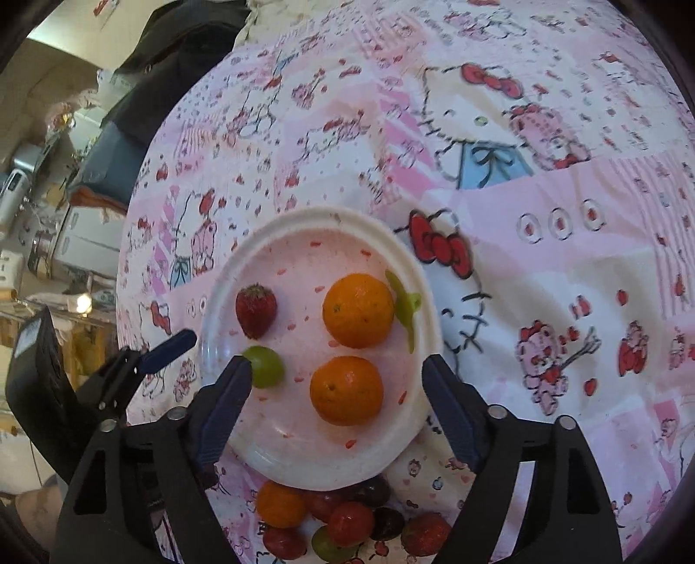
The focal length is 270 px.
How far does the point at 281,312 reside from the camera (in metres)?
0.211

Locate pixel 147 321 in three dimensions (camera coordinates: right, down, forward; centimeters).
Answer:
(-25.3, 4.4, 29.3)

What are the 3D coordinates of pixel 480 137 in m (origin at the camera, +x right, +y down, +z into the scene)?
(0.096, -0.101, 0.139)

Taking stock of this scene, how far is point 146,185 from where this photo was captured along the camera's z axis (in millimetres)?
338

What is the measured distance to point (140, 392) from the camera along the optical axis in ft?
0.930

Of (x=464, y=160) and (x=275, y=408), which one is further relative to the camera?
(x=275, y=408)

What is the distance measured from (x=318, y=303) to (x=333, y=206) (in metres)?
0.071

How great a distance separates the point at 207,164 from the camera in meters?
0.311

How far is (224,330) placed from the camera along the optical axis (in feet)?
0.734

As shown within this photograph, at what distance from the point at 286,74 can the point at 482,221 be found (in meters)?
0.349

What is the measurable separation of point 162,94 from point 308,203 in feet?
2.191

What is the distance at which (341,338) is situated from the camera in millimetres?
154

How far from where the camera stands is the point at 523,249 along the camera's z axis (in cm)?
11.7

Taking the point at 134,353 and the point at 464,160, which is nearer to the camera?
the point at 464,160

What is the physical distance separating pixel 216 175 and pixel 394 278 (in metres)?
0.268

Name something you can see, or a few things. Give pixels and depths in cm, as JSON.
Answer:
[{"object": "Hello Kitty tablecloth", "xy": [564, 260], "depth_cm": 10.3}, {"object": "strawberry", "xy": [256, 309], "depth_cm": 19.5}, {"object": "white plate", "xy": [243, 256], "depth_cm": 21.8}, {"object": "green grape", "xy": [267, 366], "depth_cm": 18.2}, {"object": "small green pick", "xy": [406, 308], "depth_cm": 14.9}]

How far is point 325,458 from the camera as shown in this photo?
6.01 inches

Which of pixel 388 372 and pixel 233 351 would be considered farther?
pixel 233 351
